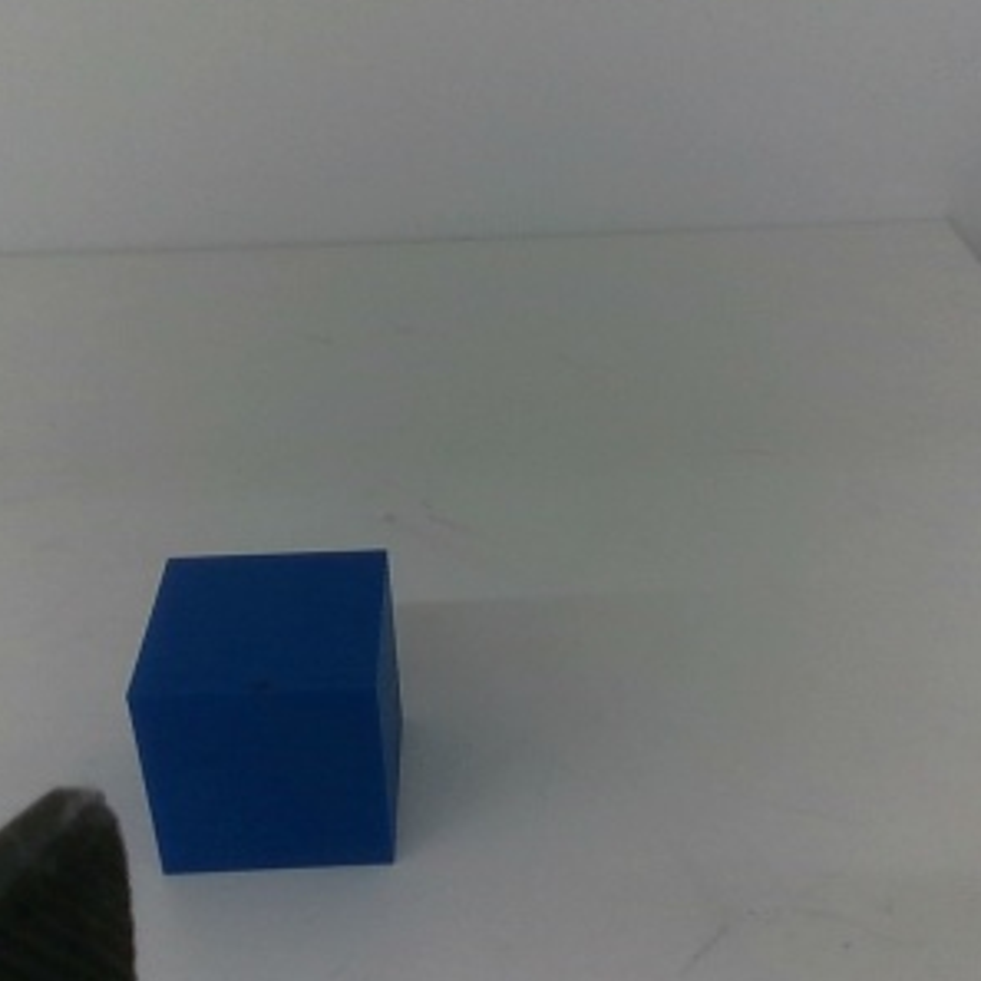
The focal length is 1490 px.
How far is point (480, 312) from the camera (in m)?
0.569
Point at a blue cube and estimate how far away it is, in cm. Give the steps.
Pixel: (265, 701)
Edge pixels: (256, 554), (271, 868)
Apparent span = sqrt((271 - 256)^2 + (868 - 554)^2) = 314 px
Real span: about 6.8 cm
Depth = focal length * real span / apparent span = 1490 * 6.8 / 314 = 32.3 cm
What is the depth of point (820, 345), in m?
0.538
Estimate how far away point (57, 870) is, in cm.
10.0
